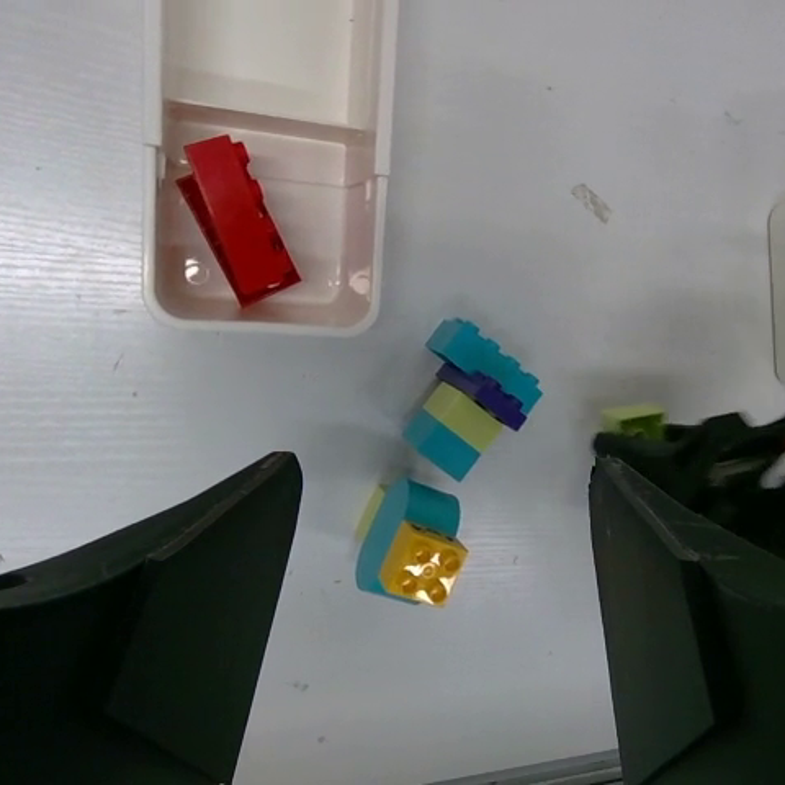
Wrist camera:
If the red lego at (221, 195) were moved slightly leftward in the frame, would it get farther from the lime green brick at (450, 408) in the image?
yes
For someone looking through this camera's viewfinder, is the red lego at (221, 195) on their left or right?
left
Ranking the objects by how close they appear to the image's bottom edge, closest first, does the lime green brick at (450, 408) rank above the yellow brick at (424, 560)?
no
